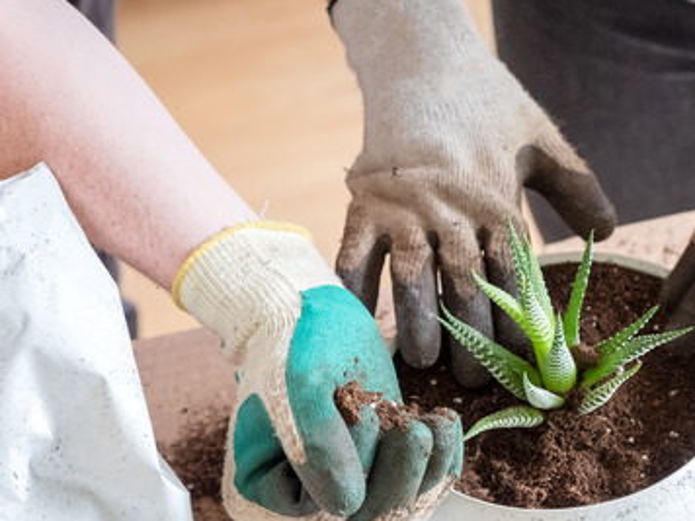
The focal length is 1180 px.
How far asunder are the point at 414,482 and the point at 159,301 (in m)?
1.53

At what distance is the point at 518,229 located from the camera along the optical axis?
0.80m

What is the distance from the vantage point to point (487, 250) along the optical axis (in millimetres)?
807

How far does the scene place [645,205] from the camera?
1211 millimetres

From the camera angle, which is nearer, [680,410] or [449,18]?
[680,410]

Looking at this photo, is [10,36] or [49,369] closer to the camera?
[49,369]

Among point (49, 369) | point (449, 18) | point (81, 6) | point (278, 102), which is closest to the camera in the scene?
point (49, 369)

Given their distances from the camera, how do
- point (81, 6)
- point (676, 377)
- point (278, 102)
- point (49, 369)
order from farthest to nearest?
point (278, 102)
point (81, 6)
point (676, 377)
point (49, 369)

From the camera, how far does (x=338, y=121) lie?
2.29 meters

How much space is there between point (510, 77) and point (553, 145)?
2.8 inches

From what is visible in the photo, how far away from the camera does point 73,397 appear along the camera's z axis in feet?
1.97

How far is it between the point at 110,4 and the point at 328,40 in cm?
119

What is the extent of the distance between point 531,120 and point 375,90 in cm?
12

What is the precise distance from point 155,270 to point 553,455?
272 mm

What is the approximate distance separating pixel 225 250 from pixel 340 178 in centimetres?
145

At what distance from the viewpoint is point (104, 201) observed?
28.9 inches

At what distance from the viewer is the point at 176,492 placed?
631mm

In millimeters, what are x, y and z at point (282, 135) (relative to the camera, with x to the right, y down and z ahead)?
(-125, -242, 2292)

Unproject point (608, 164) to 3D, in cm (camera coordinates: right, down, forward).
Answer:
(26, -10, 117)

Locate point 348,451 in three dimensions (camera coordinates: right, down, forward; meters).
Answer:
(0.00, 0.10, 0.61)

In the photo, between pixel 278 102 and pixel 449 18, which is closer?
pixel 449 18

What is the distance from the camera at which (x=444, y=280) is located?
31.2 inches

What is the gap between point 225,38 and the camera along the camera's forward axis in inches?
99.7
